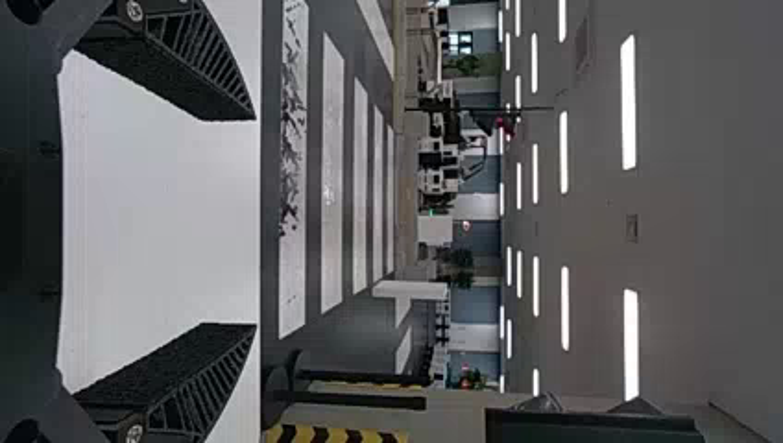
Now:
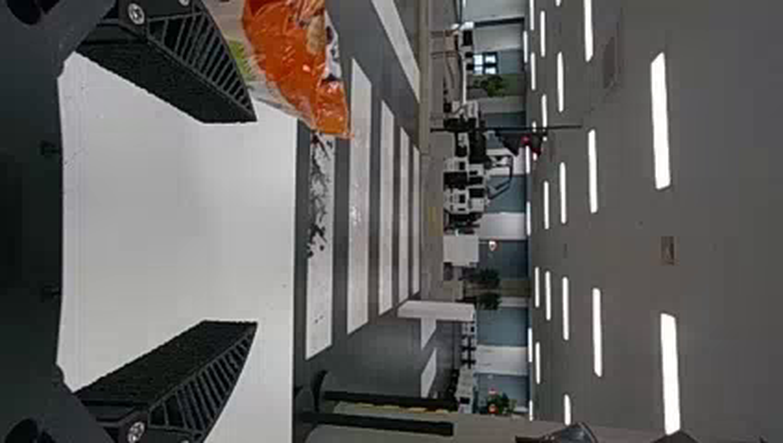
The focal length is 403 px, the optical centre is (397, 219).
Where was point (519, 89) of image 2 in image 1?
[494, 69]
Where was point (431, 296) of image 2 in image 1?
[405, 275]
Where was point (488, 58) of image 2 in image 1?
[463, 37]
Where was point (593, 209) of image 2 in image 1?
[564, 190]
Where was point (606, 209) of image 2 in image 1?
[576, 190]
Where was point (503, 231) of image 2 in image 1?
[476, 211]
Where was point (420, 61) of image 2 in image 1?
[394, 38]
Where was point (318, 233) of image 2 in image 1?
[290, 212]
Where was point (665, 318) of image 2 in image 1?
[628, 294]
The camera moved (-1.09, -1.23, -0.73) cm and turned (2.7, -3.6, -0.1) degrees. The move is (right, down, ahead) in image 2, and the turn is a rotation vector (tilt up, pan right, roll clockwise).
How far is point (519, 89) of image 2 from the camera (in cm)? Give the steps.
Match in image 1: (494, 69)
Lens distortion: small
Without the rotation = (494, 69) rotated by (-2.7, 3.6, 0.1) degrees = (520, 88)
Parallax in x = 520 - 519 = 1 px, too small to triangulate
Depth ~ 1219.9 cm
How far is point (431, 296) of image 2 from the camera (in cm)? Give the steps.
Match in image 1: (405, 275)
Lens distortion: small
Without the rotation = (405, 275) rotated by (-2.7, 3.6, 0.1) degrees = (430, 295)
Parallax in x = 430 - 431 = -1 px, too small to triangulate
Depth ~ 711.5 cm
